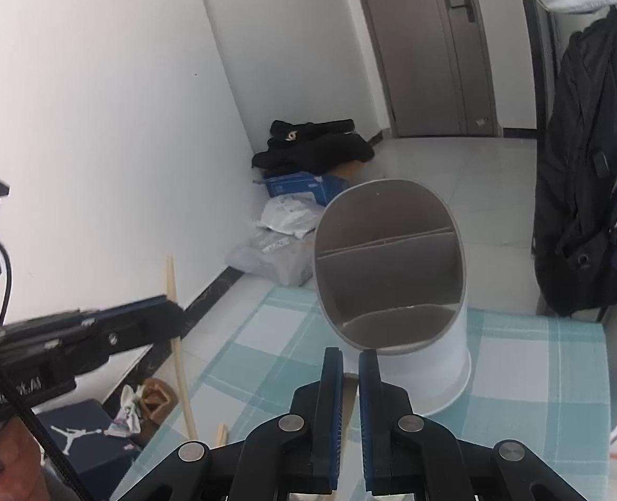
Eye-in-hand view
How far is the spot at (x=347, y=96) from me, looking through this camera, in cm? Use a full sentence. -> Seen from the camera, the spot at (x=347, y=96) lies at a depth of 200.6 cm.
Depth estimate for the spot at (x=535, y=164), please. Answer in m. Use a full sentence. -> The z-distance from the camera to the spot at (x=535, y=164) is 1.469 m.
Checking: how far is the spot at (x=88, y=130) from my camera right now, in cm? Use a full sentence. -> From the viewpoint of this photo, the spot at (x=88, y=130) is 79.2 cm away.
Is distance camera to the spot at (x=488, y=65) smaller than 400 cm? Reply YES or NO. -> YES.
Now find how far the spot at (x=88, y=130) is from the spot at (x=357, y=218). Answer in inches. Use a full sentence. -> distance from the spot at (x=357, y=218) to the spot at (x=88, y=130) is roughly 38.5 in
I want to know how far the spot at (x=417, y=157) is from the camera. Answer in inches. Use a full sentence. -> The camera is separated from the spot at (x=417, y=157) by 77.3 in.
